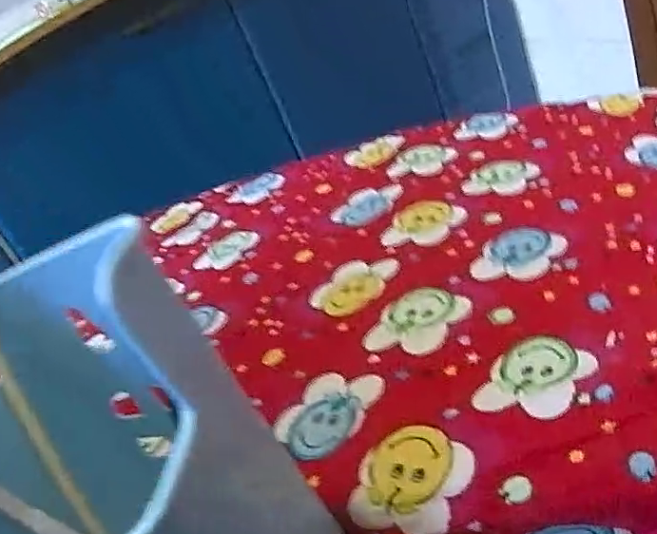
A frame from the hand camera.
What's the camera's distance to the spot at pixel 149,273?
A) 11.5 cm B) 113.8 cm C) 24.7 cm D) 53.0 cm

A)

Between the spot at pixel 446,265 and the spot at pixel 289,274, what's closest to the camera?
A) the spot at pixel 289,274 B) the spot at pixel 446,265

B)

Report the depth value at the spot at pixel 650,163.
A) 26.3 cm B) 51.7 cm

A)

Under 63 cm from the camera, the spot at pixel 414,241?
A) No B) Yes

B)

What distance is the spot at pixel 474,247 from the camera at?
A) 25.0 cm B) 11.4 cm

A)

distance from camera to the spot at pixel 221,44?
A) 84.6 cm B) 183.4 cm

A)

